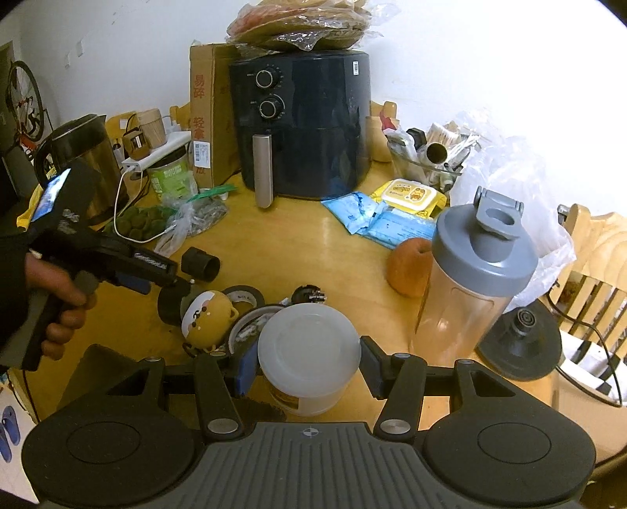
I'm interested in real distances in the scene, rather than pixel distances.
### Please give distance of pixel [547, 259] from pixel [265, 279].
392 mm

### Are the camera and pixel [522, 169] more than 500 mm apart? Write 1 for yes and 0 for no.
0

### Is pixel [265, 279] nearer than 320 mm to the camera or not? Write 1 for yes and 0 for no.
0

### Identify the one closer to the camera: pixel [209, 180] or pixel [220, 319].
pixel [220, 319]

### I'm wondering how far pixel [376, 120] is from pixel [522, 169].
376 mm

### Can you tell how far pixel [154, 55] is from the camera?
821 mm

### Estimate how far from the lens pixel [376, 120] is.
611 mm

